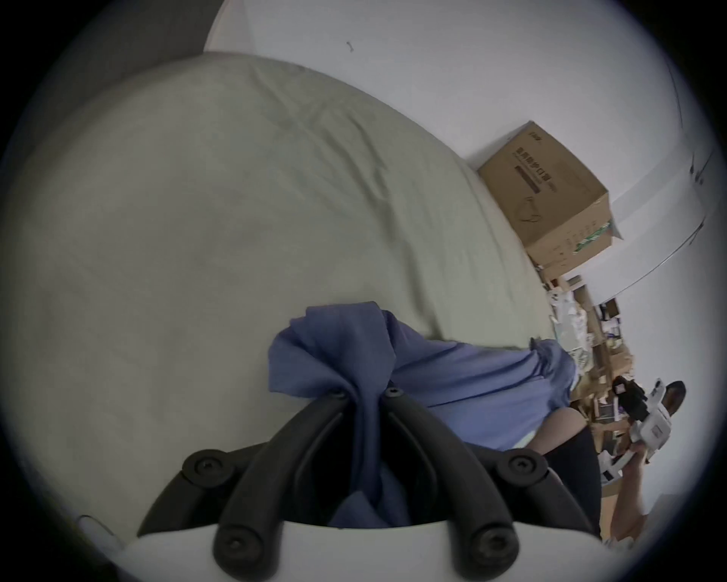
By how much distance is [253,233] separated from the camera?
0.15m

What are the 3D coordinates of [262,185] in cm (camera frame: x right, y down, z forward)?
(-9.5, -10.0, 17.2)

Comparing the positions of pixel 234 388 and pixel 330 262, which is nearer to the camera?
pixel 234 388

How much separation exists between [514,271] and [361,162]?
0.47 m

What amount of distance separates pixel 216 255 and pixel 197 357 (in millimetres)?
70

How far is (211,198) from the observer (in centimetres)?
13.9

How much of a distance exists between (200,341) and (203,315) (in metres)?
0.02

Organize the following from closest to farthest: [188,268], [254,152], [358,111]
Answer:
[188,268], [254,152], [358,111]

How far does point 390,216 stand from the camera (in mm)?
252

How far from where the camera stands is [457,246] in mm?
319

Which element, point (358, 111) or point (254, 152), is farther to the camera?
point (358, 111)

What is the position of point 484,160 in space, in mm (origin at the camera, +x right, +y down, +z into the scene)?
(705, -763, 976)

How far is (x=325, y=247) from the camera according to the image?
7.05 inches

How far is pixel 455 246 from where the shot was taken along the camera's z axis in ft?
1.04

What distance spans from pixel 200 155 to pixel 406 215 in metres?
0.26

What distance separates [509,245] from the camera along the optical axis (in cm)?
58.0

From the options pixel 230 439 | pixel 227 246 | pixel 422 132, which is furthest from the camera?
pixel 422 132

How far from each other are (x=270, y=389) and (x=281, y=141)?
0.891ft

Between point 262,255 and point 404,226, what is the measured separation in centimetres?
17.6

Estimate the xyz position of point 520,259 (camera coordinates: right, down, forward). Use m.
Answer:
(0.540, -0.112, 0.610)

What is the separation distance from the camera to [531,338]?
14.31 inches

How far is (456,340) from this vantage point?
8.53 inches

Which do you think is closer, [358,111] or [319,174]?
[319,174]
